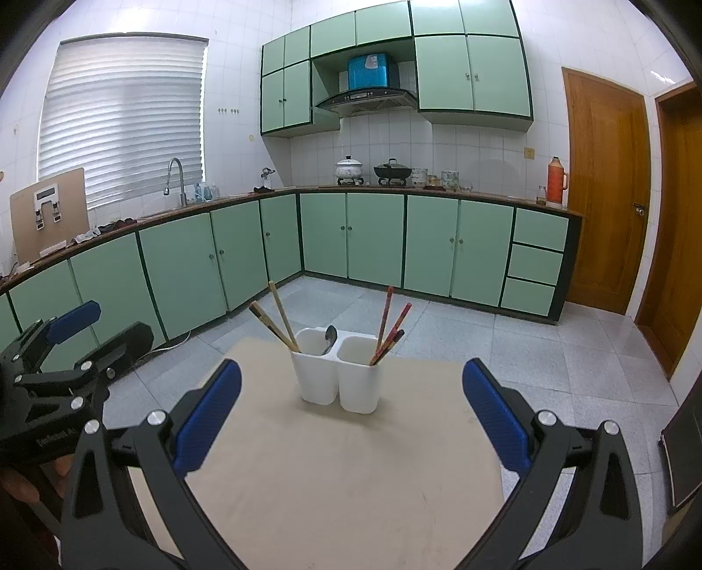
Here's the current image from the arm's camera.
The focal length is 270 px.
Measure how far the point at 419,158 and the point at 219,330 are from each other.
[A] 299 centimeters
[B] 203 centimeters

[B] 203 centimeters

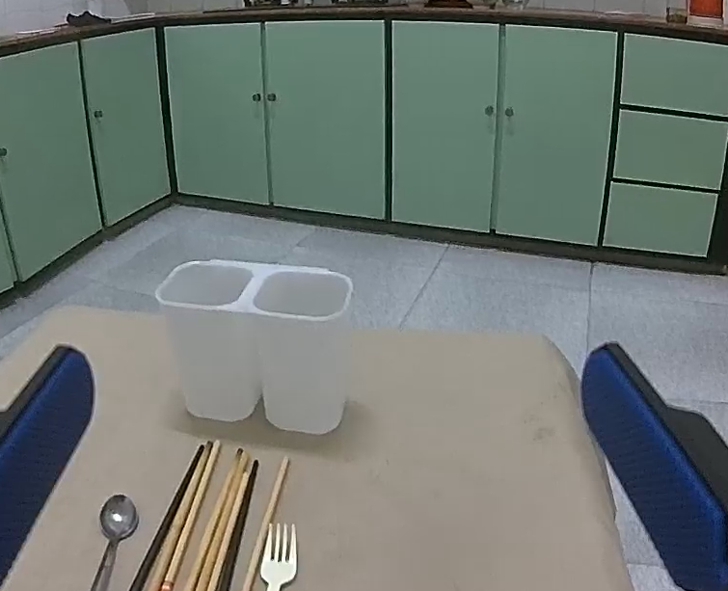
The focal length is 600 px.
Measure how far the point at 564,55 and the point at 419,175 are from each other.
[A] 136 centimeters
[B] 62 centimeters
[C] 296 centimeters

[B] 62 centimeters

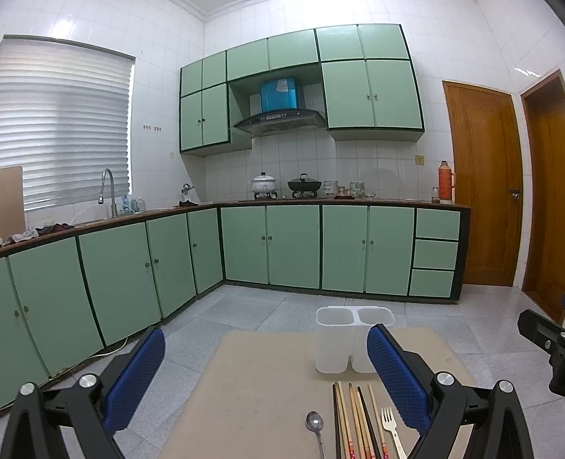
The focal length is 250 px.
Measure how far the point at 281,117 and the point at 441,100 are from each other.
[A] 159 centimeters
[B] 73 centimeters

[A] 159 centimeters

